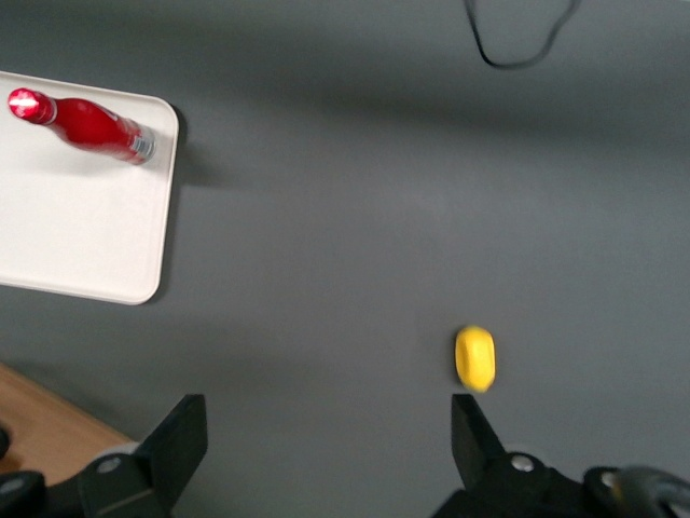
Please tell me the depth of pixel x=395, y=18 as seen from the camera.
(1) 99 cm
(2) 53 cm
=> 2
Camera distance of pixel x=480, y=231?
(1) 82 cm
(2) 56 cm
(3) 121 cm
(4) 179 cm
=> 2
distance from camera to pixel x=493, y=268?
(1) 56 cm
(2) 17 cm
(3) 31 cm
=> 1
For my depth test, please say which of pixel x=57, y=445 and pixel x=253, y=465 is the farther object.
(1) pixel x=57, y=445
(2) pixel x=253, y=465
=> 2
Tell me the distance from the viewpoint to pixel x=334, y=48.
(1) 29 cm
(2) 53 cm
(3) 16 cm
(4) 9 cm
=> 2
